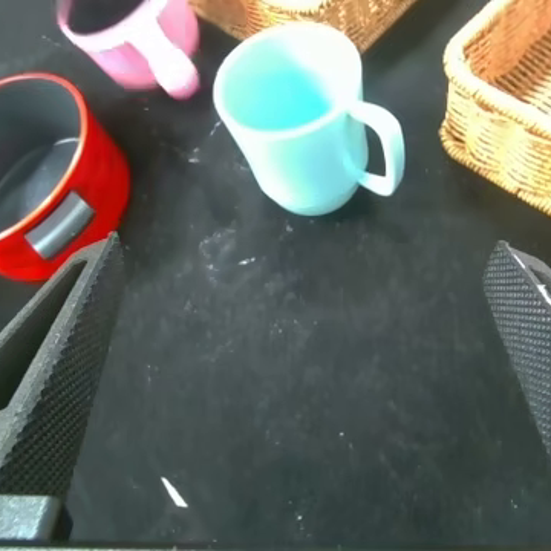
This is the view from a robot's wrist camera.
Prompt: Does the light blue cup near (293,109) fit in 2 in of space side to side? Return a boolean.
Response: false

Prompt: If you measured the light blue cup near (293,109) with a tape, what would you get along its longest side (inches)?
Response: 4.2

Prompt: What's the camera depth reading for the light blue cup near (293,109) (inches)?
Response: 12.1

